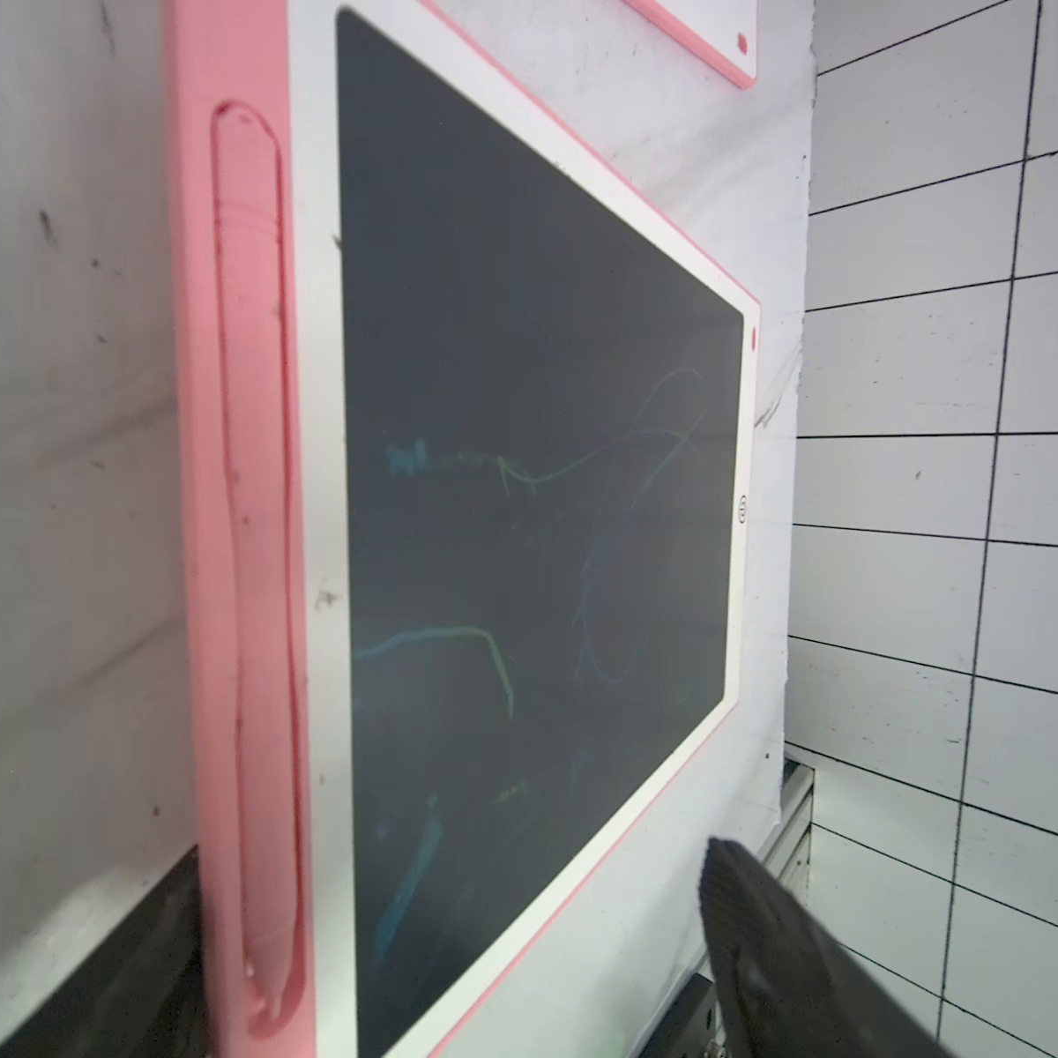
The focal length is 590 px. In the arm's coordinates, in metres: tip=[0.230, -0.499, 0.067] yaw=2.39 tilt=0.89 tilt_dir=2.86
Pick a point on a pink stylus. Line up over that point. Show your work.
Pink stylus: at (245, 148)
Where the gripper would land: (308, 778)
Gap right in the image ~ -0.027 m
Gap up in the image ~ 0.095 m
Image right, in the arm's axes = (cos(yaw), sin(yaw)) = (cos(2.39), sin(2.39)) = (-0.731, 0.683)
Image up, in the arm's axes = (-sin(yaw), cos(yaw)) = (-0.683, -0.731)
Move = gap right * image right + gap up * image up = -0.027 * (-0.731, 0.683) + 0.095 * (-0.683, -0.731) = (-0.045, -0.088) m
Target = tip + move = (0.230, -0.499) + (-0.045, -0.088) = (0.185, -0.587) m
Length of the move = sqrt((-0.045)**2 + (-0.088)**2) = 0.099 m
Lined up before moving (within 0.02 m)? 0.099 >= 0.02, so no
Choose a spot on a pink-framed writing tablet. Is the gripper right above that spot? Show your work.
Pink-framed writing tablet: at (468, 350)
Where the gripper would land: (308, 778)
Gap right in the image ~ 0.019 m
Gap up in the image ~ 0.079 m
Image right, in the arm's axes = (cos(yaw), sin(yaw)) = (cos(2.39), sin(2.39)) = (-0.731, 0.683)
Image up, in the arm's axes = (-sin(yaw), cos(yaw)) = (-0.683, -0.731)
Move = gap right * image right + gap up * image up = 0.019 * (-0.731, 0.683) + 0.079 * (-0.683, -0.731) = (-0.068, -0.045) m
Target = tip + move = (0.230, -0.499) + (-0.068, -0.045) = (0.162, -0.544) m
Length of the move = sqrt((-0.068)**2 + (-0.045)**2) = 0.082 m
Lined up (within 0.02 m)? 0.082 >= 0.02, so no
